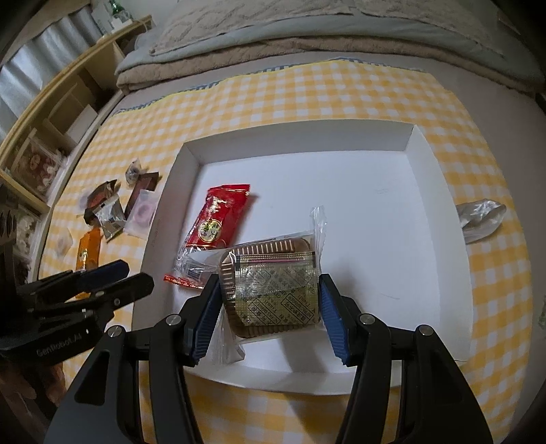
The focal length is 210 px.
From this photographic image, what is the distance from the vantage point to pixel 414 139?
19.4 centimetres

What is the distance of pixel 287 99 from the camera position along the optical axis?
30.7cm

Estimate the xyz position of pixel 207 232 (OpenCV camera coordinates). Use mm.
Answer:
(-59, 8, 200)

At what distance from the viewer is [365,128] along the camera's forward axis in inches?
8.19

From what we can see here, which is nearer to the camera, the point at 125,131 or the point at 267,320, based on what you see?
the point at 267,320

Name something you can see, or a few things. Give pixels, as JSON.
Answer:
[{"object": "clear-wrapped brown pastry tray", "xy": [273, 283]}]

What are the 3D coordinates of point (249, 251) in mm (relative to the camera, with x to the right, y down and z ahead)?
(-10, 15, 114)

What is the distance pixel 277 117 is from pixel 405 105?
216mm

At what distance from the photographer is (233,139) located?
0.807ft

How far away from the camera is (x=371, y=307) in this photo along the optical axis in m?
0.163

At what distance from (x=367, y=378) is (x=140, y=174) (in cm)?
39.3

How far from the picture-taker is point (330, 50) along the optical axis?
1.366 ft

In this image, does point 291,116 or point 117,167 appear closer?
point 291,116

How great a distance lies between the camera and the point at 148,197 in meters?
0.282

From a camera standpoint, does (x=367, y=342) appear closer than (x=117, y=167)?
Yes

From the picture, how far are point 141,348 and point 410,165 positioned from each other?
0.295 m

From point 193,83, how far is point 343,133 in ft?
1.598

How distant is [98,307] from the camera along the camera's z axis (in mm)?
88
